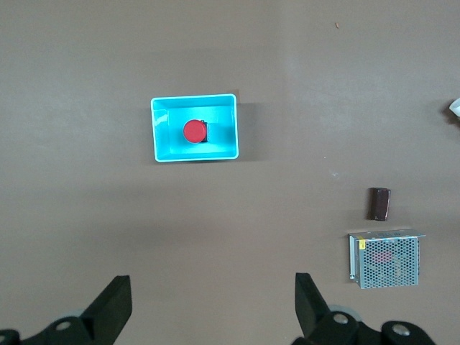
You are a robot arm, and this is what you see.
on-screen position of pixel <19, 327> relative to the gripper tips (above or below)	Below
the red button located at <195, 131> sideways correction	Left 5.1 cm
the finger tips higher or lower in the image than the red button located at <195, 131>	Lower
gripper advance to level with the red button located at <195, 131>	31.3 cm
